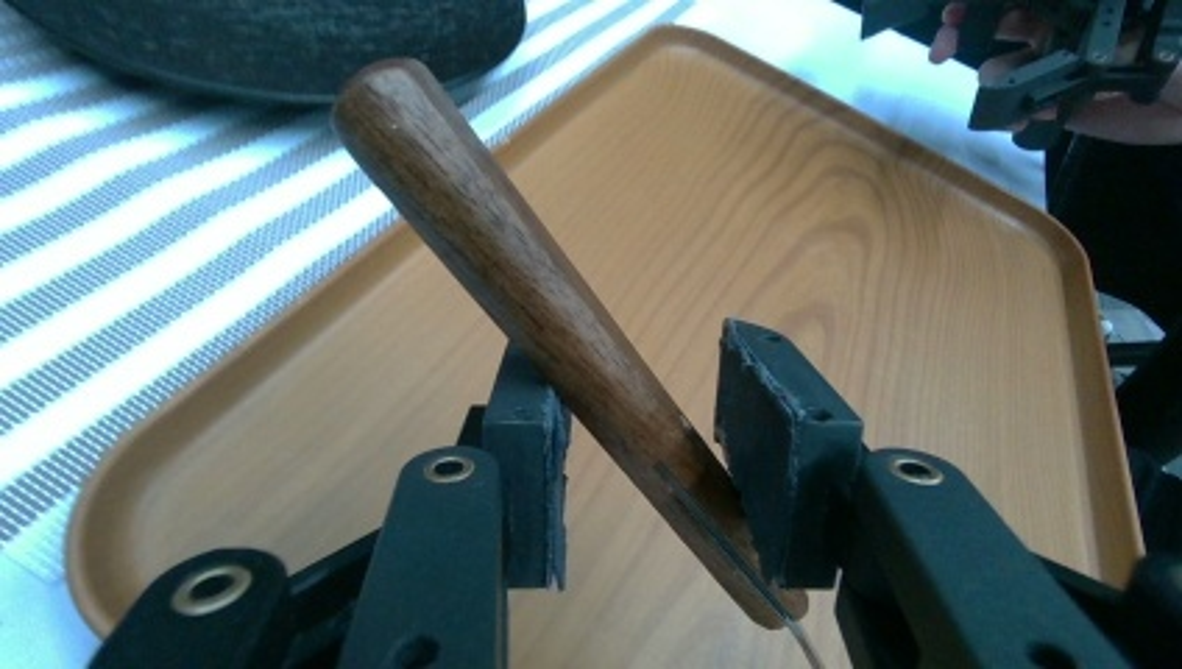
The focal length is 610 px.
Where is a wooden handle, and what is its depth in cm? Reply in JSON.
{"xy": [405, 132], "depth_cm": 7.1}
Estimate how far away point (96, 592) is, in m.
0.119
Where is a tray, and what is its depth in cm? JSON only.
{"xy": [731, 202], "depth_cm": 27.6}
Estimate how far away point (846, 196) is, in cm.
30.7
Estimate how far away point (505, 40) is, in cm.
27.3
